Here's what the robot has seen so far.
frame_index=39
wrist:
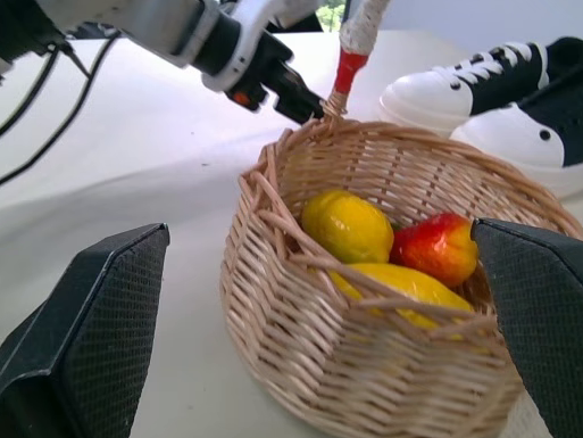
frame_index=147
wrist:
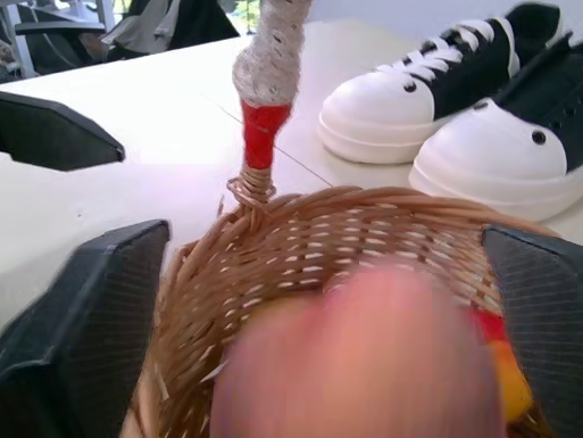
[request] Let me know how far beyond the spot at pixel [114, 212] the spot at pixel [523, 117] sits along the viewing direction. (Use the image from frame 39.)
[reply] approximately 11.6cm
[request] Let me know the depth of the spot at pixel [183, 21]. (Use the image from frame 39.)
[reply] approximately 30.3cm
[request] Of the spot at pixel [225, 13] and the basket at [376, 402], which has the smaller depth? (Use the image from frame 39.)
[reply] the basket at [376, 402]
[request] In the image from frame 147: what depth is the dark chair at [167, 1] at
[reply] approximately 112.0cm
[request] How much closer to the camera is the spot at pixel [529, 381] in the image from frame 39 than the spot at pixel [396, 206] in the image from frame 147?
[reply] 15.7cm
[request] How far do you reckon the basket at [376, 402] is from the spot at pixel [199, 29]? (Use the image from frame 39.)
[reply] approximately 26.1cm
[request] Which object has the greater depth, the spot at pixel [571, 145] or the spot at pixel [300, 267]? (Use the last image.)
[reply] the spot at pixel [571, 145]
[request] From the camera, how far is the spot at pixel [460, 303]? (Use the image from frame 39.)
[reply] approximately 26.4cm
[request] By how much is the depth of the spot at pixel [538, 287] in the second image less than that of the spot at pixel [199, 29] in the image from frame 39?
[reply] 22.9cm
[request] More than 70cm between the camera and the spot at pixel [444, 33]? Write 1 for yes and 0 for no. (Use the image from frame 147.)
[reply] 0
